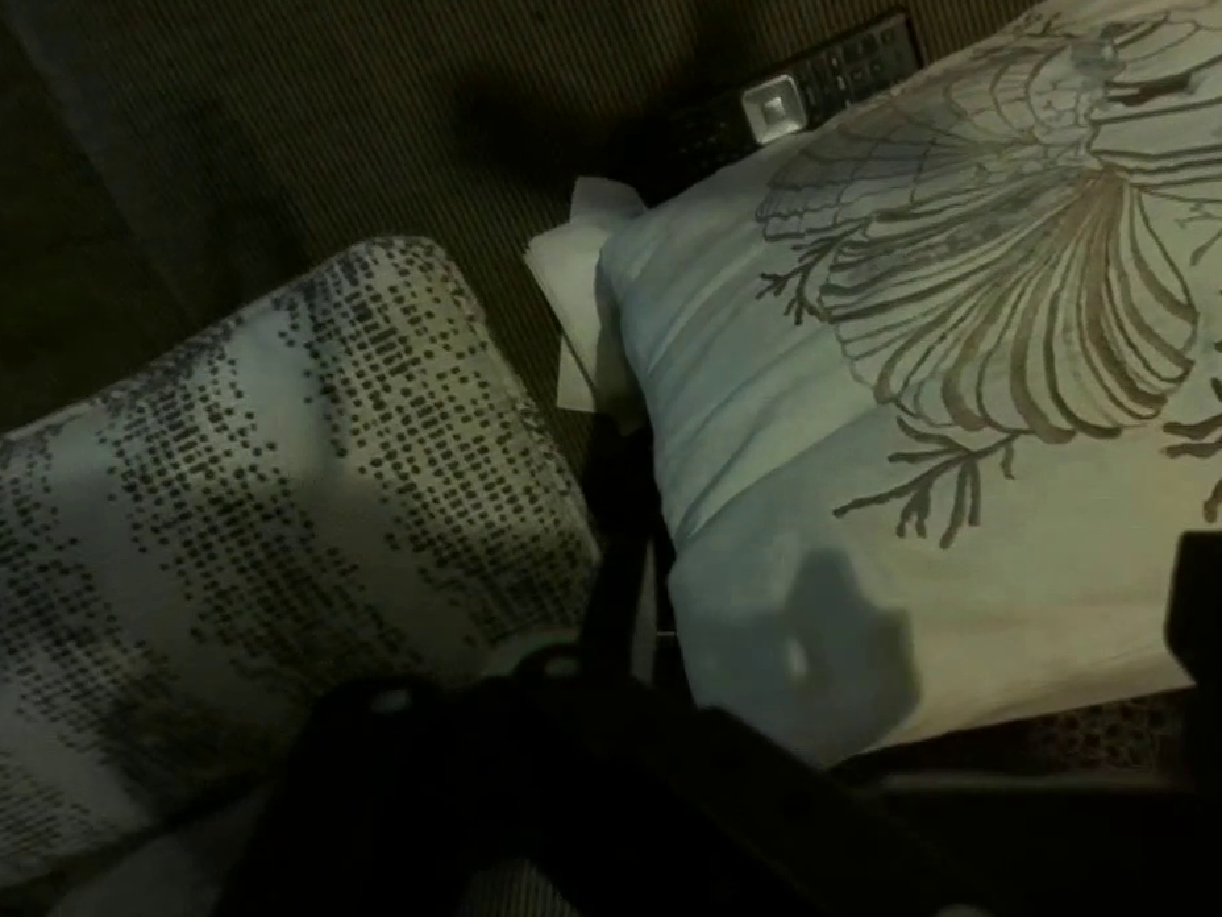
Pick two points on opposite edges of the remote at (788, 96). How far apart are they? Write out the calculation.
Real span ≈ 19.0 cm
Edge pixels: (642, 168), (914, 36)
Span in pixels = √((914 − 642)² + (168 − 36)²) = 302 px
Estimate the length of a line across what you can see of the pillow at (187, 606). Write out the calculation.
Real span ≈ 25.3 cm
Edge pixels: (90, 401), (265, 770)
Span in pixels = √((265 − 90)² + (770 − 401)²) = 408 px
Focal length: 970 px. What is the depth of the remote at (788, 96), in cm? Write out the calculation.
Distance from the camera = focal length × real span / span in pixels = 970 × 19.0 / 302 = 61.0 cm
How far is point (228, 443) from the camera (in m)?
0.54
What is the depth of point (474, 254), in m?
0.64
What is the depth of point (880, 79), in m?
0.61
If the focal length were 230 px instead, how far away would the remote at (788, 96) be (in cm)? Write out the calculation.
Distance from the camera = focal length × real span / span in pixels = 230 × 19.0 / 302 = 14.5 cm
